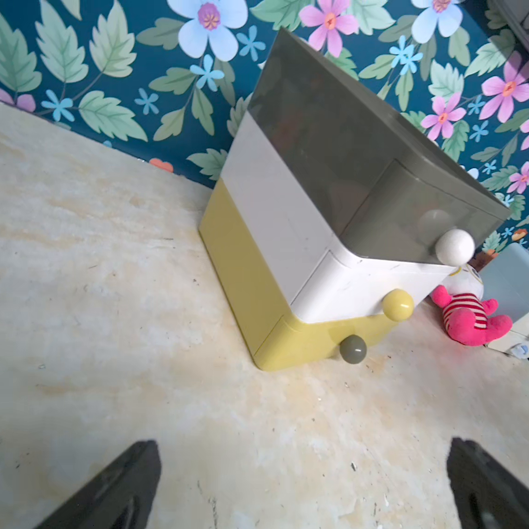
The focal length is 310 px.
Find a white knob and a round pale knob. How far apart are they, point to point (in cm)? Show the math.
White knob: pixel (455, 246), depth: about 25.6 cm
Round pale knob: pixel (397, 300), depth: about 29.5 cm
Difference in the image plane: about 5.8 cm
Depth difference = 29.5 - 25.6 = 3.9 cm
Straight-line distance = sqrt(difference in the image plane^2 + depth difference^2) = sqrt(5.8^2 + 3.9^2) = 7.0 cm
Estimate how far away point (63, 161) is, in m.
0.339
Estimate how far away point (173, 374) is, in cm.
24.8
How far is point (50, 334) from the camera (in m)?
0.219
